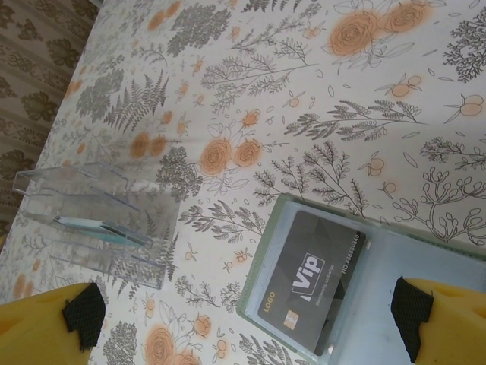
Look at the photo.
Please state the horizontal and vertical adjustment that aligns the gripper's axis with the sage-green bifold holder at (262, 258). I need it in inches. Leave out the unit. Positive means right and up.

[+0.5, -3.2]

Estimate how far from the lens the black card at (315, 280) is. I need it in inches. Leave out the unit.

8.1

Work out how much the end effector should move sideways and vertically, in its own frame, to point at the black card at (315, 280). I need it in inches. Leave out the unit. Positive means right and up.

[+1.9, -3.0]

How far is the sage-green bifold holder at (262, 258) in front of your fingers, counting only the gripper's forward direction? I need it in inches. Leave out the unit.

4.6

